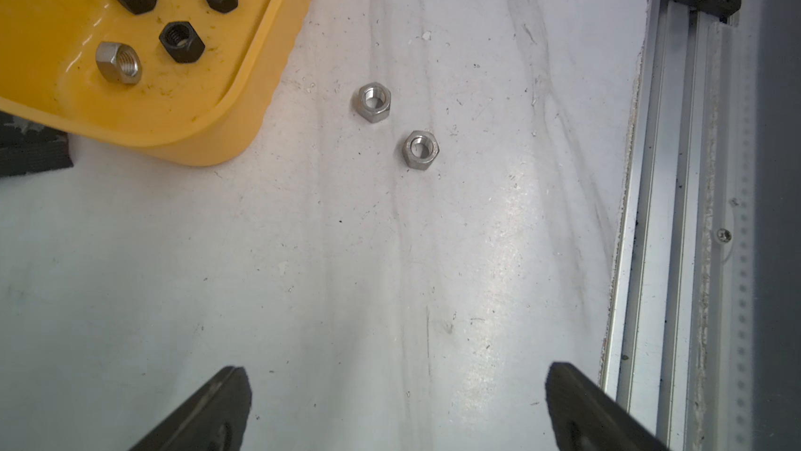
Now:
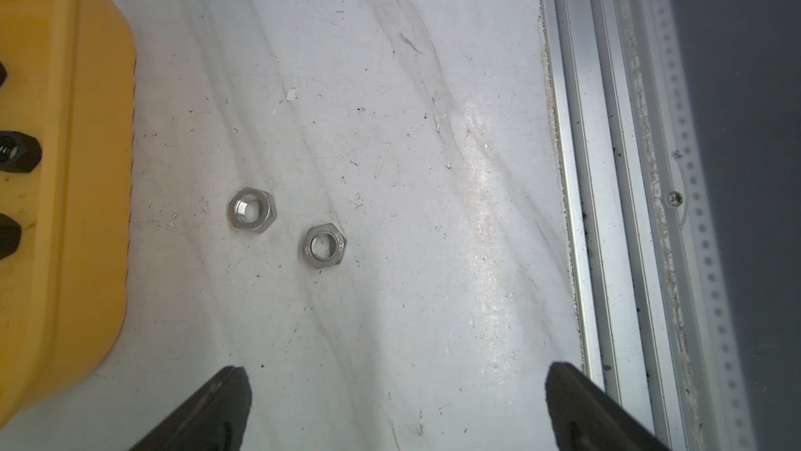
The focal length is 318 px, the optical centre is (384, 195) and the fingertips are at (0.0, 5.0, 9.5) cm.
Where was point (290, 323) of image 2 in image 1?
[372, 199]
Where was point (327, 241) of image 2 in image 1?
[422, 147]
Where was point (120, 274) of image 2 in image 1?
[263, 109]
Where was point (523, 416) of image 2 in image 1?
[541, 358]
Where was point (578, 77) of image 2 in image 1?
[660, 111]
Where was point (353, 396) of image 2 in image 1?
[404, 277]
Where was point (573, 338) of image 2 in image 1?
[602, 313]
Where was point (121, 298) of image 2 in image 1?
[257, 126]
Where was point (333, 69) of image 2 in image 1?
[464, 29]
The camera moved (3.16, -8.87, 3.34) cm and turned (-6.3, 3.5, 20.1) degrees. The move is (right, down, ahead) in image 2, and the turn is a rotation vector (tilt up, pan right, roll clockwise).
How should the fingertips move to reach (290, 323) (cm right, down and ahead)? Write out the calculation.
In image 1: (372, 199)
Lens distortion: small
With the camera's turn undone = (372, 199) rotated by (6.3, -3.5, -20.1) degrees = (349, 172)
Disparity in y = 172 - 323 = -151 px
Pixels from centre = 172 - 195 = -23 px
Depth = (focal length * move down - pixels from centre * move ahead) / disparity = (318 * (-8.87) - (-23) * 3.34) / (-151) = (-2820.66 - (-76.82)) / (-151) = -2743.84 / (-151) = 18.2 cm
Right of the camera ~ -5.4 cm
Down from the camera ~ 6.9 cm
Offset = (right, down, depth) - fingertips = (-5.4, 6.9, 18.2) - (0.0, 5.0, 9.5) = (-5.4, 1.9, 8.7) cm
Would closing now pinch that exact spot? no
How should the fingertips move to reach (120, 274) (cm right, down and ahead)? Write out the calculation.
In image 1: (263, 109)
Lens distortion: small
With the camera's turn undone = (263, 109) rotated by (6.3, -3.5, -20.1) degrees = (207, 122)
Disparity in y = 122 - 274 = -152 px
Pixels from centre = 122 - 195 = -73 px
Depth = (focal length * move down - pixels from centre * move ahead) / disparity = (318 * (-8.87) - (-73) * 3.34) / (-152) = (-2820.66 - (-243.82)) / (-152) = -2576.84 / (-152) = 17.0 cm
Right of the camera ~ -14.2 cm
Down from the camera ~ 4.0 cm
Offset = (right, down, depth) - fingertips = (-14.2, 4.0, 17.0) - (0.0, 5.0, 9.5) = (-14.2, -1.0, 7.5) cm
Would closing now pinch that exact spot? no
